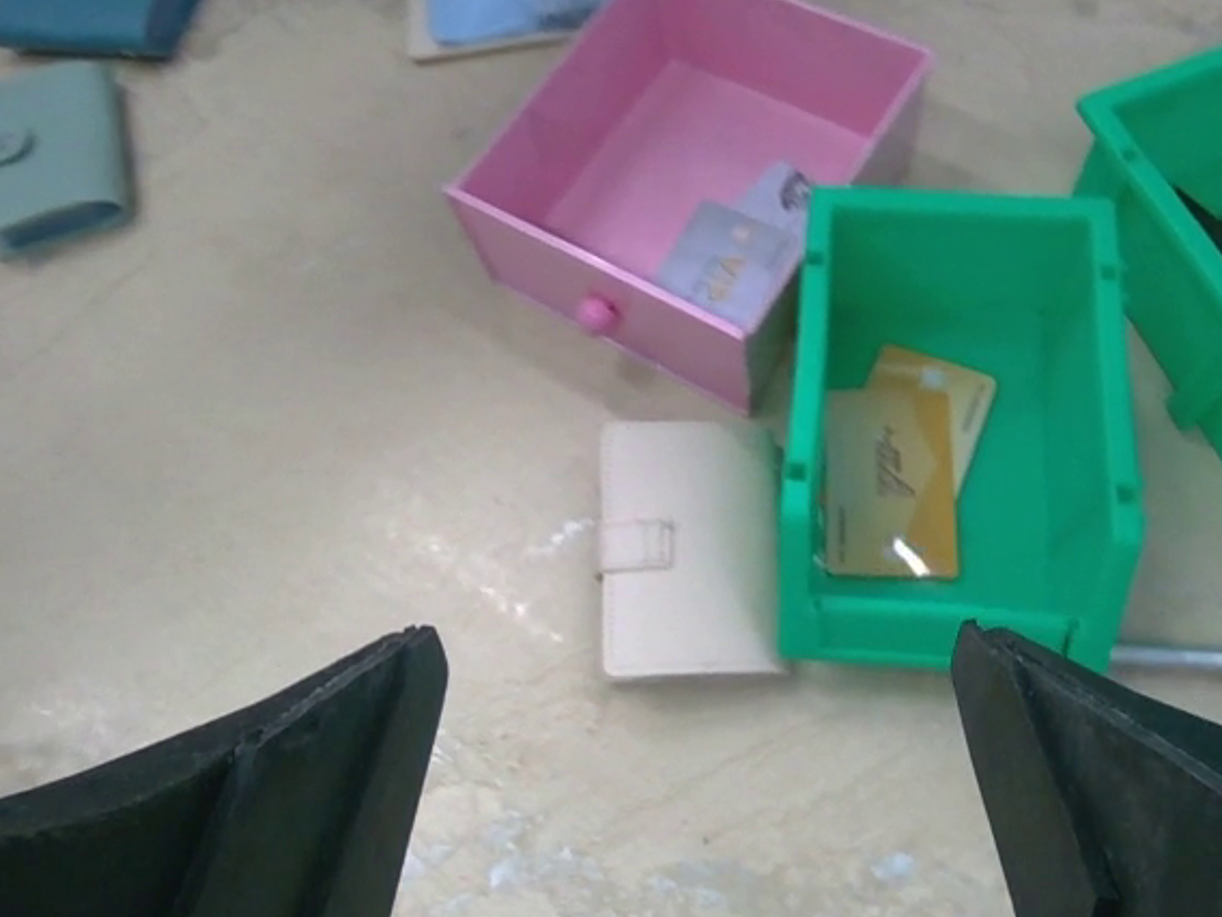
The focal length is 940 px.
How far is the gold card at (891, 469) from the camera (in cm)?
43.3
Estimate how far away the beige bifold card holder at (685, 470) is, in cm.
38.6
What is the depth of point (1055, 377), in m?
0.403
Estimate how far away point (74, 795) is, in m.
0.077
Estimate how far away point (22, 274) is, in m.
0.491
